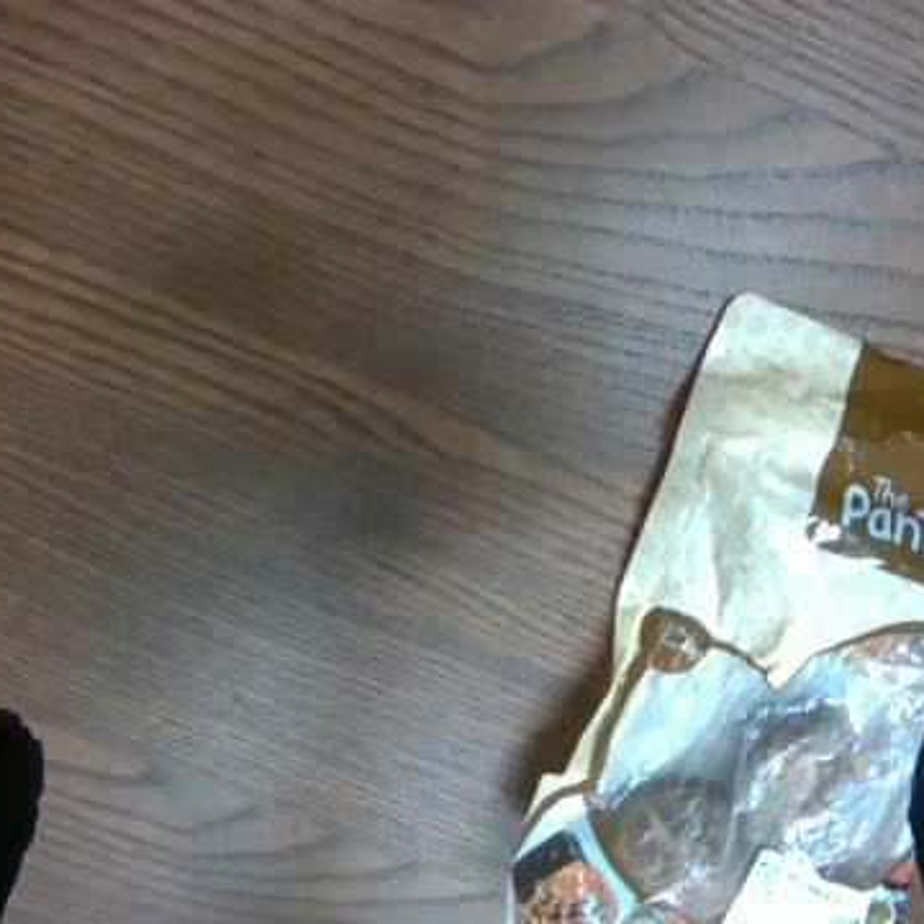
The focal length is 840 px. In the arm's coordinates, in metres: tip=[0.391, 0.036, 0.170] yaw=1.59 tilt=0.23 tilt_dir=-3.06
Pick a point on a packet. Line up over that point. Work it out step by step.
Packet: pixel (902, 527)
Where the gripper would land: (468, 448)
Gap right in the image ≈ 0.130 m
Gap up in the image ≈ -0.017 m
Image right, in the arm's axes = (cos(yaw), sin(yaw)) = (cos(1.59), sin(1.59)) = (-0.019, 1.000)
Image up, in the arm's axes = (-sin(yaw), cos(yaw)) = (-1.000, -0.019)
Move = gap right × image right + gap up × image up = 0.130 × (-0.019, 1.000) + (-0.017) × (-1.000, -0.019) = (0.015, 0.130) m
Goal = tip + move = (0.391, 0.036) + (0.015, 0.130) = (0.406, 0.166) m
Length of the move = √(0.015² + 0.130²) = 0.131 m
Lined up to begin with (within 0.02 m)? 0.131 ≥ 0.02, so no
